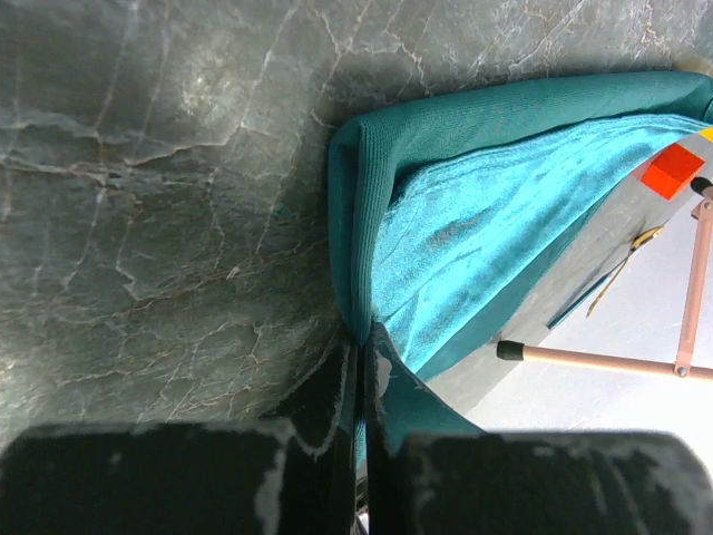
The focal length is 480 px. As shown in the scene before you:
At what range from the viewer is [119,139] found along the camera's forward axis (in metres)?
0.071

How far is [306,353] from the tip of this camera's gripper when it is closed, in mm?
33

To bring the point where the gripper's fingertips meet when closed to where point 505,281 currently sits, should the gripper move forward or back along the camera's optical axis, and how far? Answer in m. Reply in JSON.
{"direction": "forward", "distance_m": 0.078}

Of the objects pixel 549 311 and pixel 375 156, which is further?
pixel 549 311

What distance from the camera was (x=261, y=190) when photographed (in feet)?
0.321

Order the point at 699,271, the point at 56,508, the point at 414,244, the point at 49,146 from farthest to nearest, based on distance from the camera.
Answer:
the point at 699,271, the point at 414,244, the point at 49,146, the point at 56,508

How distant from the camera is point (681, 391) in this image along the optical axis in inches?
29.49

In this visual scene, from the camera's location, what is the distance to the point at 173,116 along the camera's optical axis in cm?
7.4

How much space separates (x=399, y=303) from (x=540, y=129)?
0.236ft

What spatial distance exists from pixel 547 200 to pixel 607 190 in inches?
2.18

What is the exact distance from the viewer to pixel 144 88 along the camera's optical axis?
2.66 inches

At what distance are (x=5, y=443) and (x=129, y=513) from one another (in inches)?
3.78

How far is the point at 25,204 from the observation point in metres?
0.068

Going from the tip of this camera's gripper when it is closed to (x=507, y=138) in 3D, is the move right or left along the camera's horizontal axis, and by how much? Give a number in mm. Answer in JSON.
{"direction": "right", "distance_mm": 43}

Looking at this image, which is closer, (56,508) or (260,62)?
(56,508)

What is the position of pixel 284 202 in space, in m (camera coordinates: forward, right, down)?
(0.105, -0.016, -0.014)

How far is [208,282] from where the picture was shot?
0.108 metres

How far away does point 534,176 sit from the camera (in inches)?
6.71

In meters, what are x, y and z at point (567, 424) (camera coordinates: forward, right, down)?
(0.815, 0.364, 0.269)

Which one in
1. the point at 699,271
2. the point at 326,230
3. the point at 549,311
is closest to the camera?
the point at 326,230

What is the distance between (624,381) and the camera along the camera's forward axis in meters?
0.787

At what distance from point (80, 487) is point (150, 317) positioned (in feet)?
0.254

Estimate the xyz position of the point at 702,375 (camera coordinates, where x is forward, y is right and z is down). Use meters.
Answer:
(0.391, 0.289, 0.090)

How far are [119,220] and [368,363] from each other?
0.057 meters

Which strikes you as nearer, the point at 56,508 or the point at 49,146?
the point at 56,508

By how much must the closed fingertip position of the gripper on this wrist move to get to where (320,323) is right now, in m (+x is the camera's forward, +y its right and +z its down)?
(0.014, -0.014, 0.000)

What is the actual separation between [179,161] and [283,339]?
0.276ft
